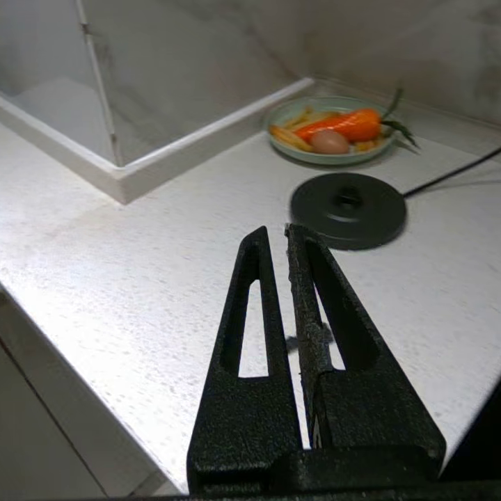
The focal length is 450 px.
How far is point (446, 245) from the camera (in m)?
0.500
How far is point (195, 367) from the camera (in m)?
0.397
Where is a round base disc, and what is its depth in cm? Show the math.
Position in the image: (348, 206)
Edge pixels: (291, 211), (406, 211)
Apparent size = 406 - 291 = 115 px
Actual size ≈ 13.4 cm
Depth = focal length × actual size / apparent size = 450 × 13.4 / 115 = 52.4 cm
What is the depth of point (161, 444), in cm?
34.6
